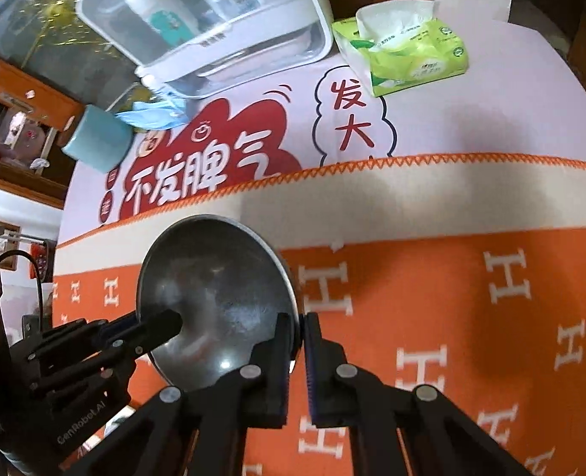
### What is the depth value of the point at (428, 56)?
19 centimeters

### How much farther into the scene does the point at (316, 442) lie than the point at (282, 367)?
11 centimeters

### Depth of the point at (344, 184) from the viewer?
24 centimeters

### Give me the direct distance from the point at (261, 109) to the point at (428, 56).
21 centimeters

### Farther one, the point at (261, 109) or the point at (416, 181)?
The point at (261, 109)

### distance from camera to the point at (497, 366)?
15 centimeters

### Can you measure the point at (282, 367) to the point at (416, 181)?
21 centimeters

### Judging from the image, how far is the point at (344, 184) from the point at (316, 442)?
26 centimeters

